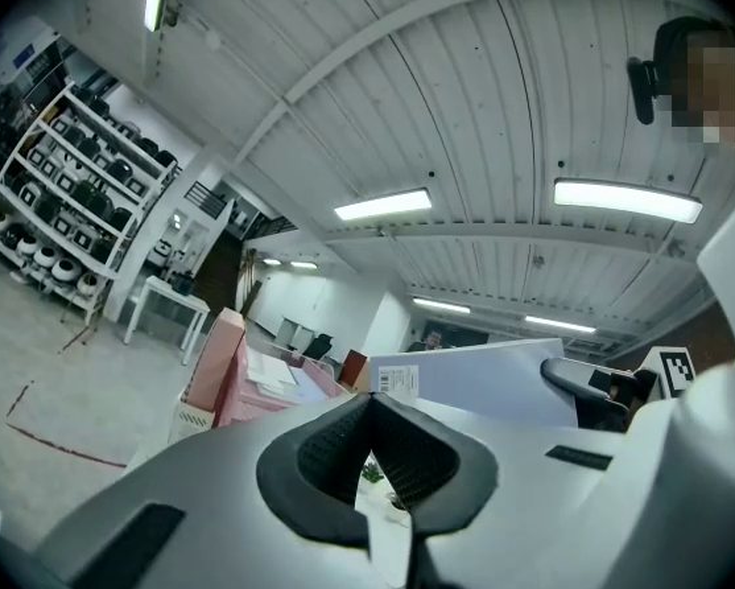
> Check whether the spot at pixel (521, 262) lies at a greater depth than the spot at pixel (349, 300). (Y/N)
N
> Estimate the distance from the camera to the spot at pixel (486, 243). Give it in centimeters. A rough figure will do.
235
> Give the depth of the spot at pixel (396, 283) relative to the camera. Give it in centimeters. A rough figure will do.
427
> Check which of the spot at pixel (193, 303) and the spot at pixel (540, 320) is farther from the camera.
spot at pixel (540, 320)
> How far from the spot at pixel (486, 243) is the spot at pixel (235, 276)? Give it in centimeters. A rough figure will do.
593
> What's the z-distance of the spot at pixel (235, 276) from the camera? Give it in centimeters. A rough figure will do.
503
